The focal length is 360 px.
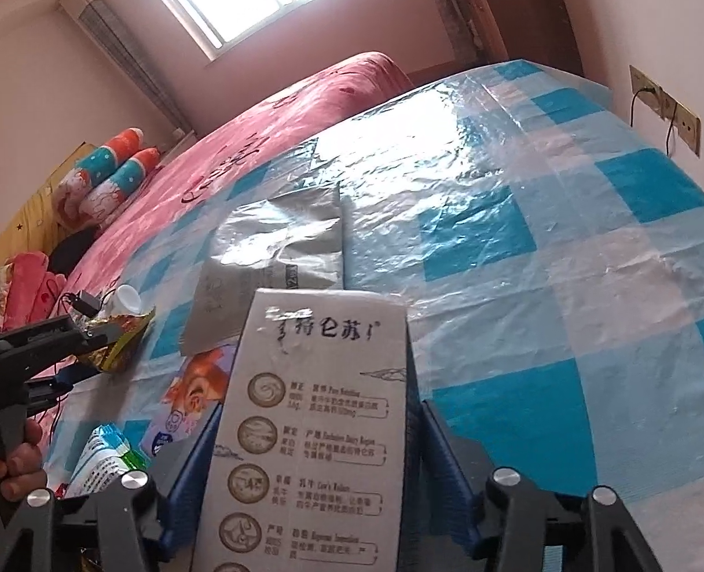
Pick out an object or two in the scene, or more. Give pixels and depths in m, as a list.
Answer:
- green-white wrapper (103,456): 0.159 m
- grey-white milk carton (312,456): 0.084 m
- table (584,282): 0.126 m
- silver foil pouch (277,248): 0.202 m

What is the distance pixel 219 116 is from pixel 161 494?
313.9cm

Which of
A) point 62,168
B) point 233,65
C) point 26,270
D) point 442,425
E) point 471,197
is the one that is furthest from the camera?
point 233,65

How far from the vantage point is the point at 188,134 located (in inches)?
100.06

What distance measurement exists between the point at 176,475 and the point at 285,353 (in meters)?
0.047

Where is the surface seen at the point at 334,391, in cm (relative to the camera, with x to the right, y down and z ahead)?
(-0.5, 2.9, 9.5)

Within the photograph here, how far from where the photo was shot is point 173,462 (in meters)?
0.075

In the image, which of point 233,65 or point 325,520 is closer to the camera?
point 325,520

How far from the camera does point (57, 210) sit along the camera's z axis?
5.375 ft

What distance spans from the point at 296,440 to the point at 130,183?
2265 mm

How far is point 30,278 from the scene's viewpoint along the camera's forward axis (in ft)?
3.967

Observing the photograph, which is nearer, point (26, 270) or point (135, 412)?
point (135, 412)

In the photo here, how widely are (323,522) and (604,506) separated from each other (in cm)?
6.9

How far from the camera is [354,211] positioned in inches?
9.49

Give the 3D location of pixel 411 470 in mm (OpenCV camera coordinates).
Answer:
(17, 51, 89)

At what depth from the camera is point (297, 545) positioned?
69mm

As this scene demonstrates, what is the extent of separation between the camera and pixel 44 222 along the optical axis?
163.4cm

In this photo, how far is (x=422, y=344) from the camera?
147 millimetres
